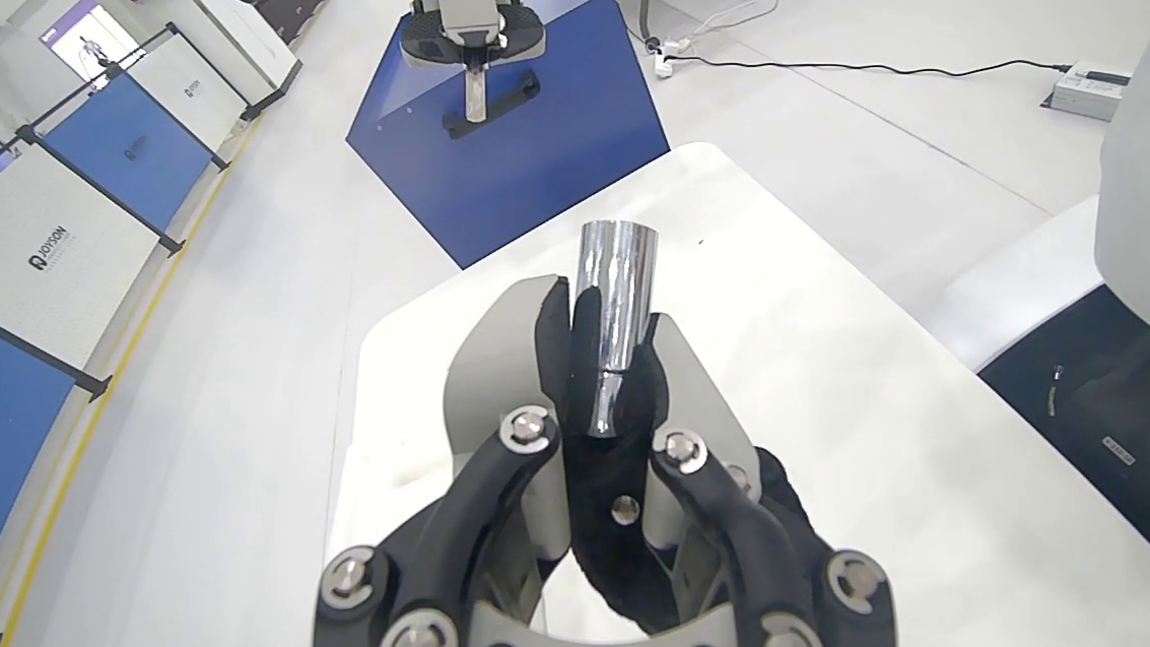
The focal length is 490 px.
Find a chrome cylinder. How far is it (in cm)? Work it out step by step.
Location: (616, 260)
Edges: (598, 435), (621, 221)
Span in pixels = sqrt((621 - 598)^2 + (435 - 221)^2) = 215 px
Actual span: about 5.1 cm
Depth = focal length * actual span / span in pixels = 490 * 5.1 / 215 = 11.6 cm
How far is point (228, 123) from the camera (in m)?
4.823
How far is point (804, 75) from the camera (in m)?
1.763
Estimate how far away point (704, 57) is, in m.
2.120
